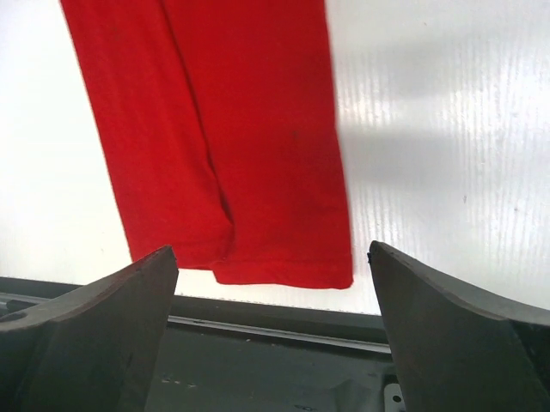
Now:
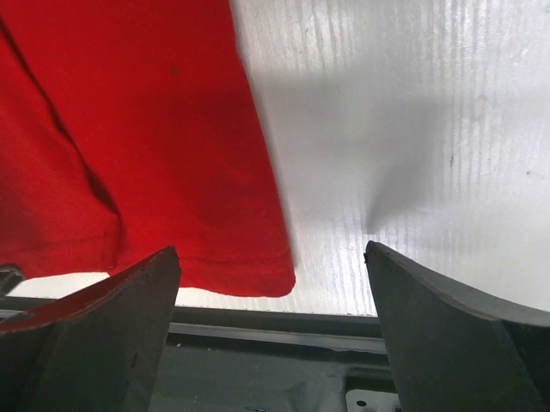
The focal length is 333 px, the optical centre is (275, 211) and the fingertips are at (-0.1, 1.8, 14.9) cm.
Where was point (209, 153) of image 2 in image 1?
[305, 183]
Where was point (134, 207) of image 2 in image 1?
[245, 219]
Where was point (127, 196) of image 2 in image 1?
[242, 211]
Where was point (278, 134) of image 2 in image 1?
[351, 172]
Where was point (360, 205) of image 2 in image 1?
[403, 227]
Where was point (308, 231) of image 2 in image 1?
[366, 244]
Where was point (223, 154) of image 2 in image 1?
[315, 184]
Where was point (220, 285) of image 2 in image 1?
[297, 283]
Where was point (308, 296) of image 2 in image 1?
[361, 297]
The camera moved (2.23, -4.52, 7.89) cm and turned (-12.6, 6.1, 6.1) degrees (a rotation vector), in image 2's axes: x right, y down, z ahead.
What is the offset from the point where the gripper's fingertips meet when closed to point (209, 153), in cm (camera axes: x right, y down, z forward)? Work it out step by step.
Match in image 1: (305, 183)
Lens distortion: small
Without the rotation = (305, 183) rotated by (12.6, -6.1, -6.1) degrees = (263, 106)
Disparity in x = 263 - 209 = 54 px
Pixels from centre = 263 - 275 = -12 px
Depth = (focal length · move right - pixels from centre · move ahead) / disparity = (333 · 2.23 - (-12) · 7.89) / 54 = (742.59 - (-94.68)) / 54 = 837.27 / 54 = 15.5 cm
Right of the camera = (x - centre x) · depth / focal length = (209 - 275) · 15.5 / 333 = -3.1 cm
Down from the camera = (y - centre y) · depth / focal length = (153 - 211) · 15.5 / 333 = -2.7 cm
Offset = (right, down, depth) - fingertips = (-3.1, -2.7, 15.5) - (-0.1, 1.8, 14.9) = (-3.0, -4.5, 0.6) cm
Between the fingers? no
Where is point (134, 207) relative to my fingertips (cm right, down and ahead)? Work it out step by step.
Match in image 1: (245, 219)
Lens distortion: small
Without the rotation = (245, 219) rotated by (12.6, -6.1, -6.1) degrees = (205, 150)
Disparity in x = 205 - 134 = 71 px
Pixels from centre = 205 - 275 = -70 px
Depth = (focal length · move right - pixels from centre · move ahead) / disparity = (333 · 2.23 - (-70) · 7.89) / 71 = (742.59 - (-552.3)) / 71 = 1294.89 / 71 = 18.2 cm
Right of the camera = (x - centre x) · depth / focal length = (134 - 275) · 18.2 / 333 = -7.7 cm
Down from the camera = (y - centre y) · depth / focal length = (207 - 211) · 18.2 / 333 = -0.2 cm
Offset = (right, down, depth) - fingertips = (-7.7, -0.2, 18.2) - (-0.1, 1.8, 14.9) = (-7.6, -2.0, 3.3) cm
Between the fingers? no
